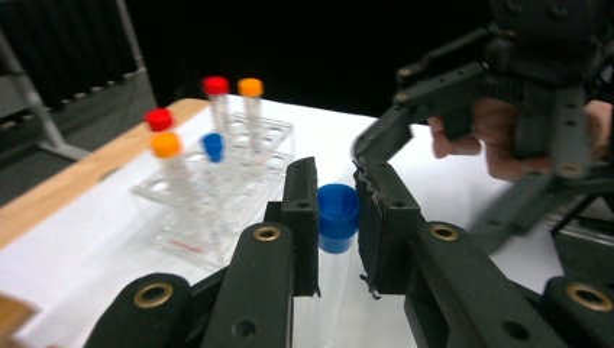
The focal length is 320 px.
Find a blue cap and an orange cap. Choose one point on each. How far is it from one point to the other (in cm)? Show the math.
Blue cap: pixel (338, 197), depth ≈ 9.2 cm
Orange cap: pixel (165, 141), depth ≈ 22.9 cm
Difference across the image ≈ 11.6 cm
Depth difference = 22.9 - 9.2 = 13.7 cm
Total distance = √(difference across the image² + depth difference²) = √(11.6² + 13.7²) = 18.0 cm
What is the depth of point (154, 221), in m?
0.331
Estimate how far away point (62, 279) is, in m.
0.276
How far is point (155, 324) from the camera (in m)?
0.049
